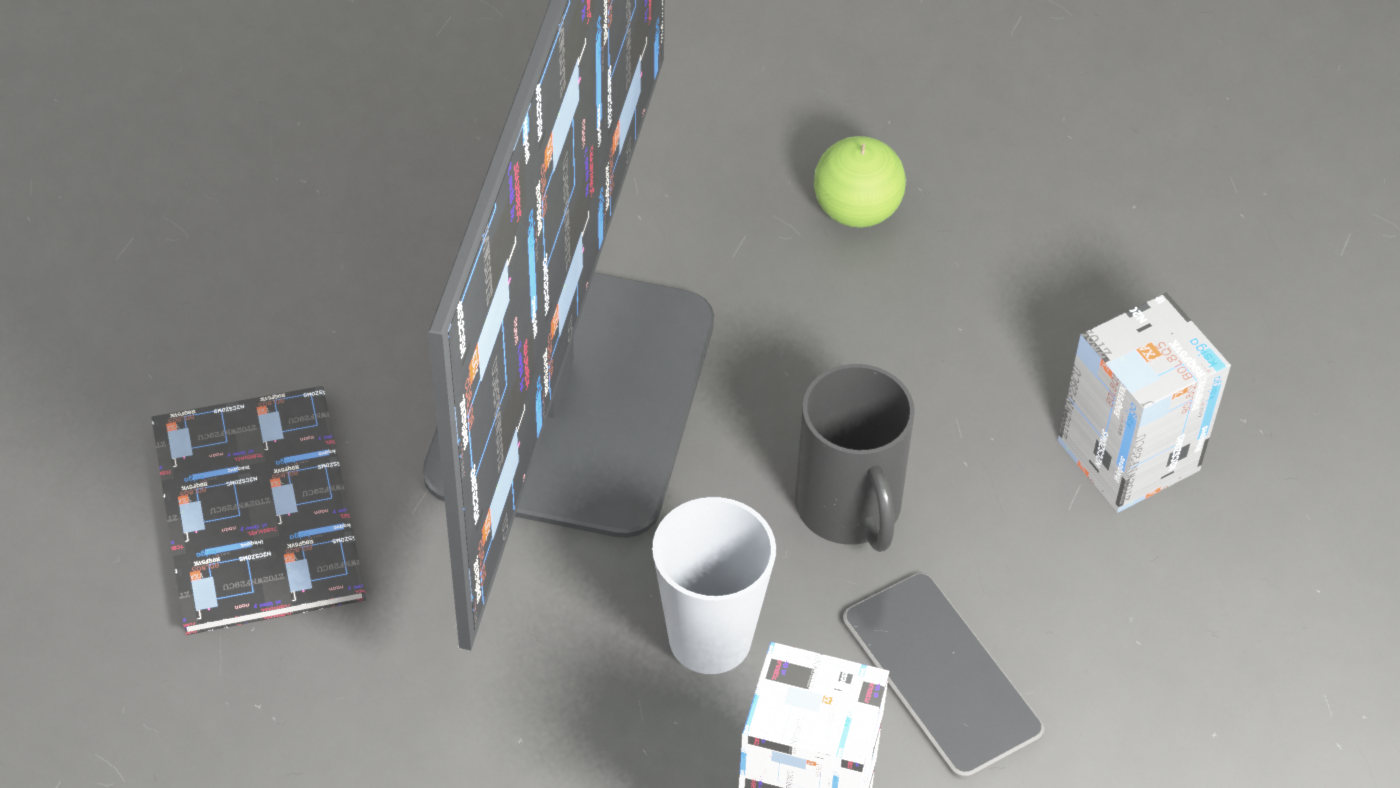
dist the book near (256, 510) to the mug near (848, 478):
0.41 m
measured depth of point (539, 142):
1.63 m
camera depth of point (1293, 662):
1.83 m
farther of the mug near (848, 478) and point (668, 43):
Point (668, 43)
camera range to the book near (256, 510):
1.88 m
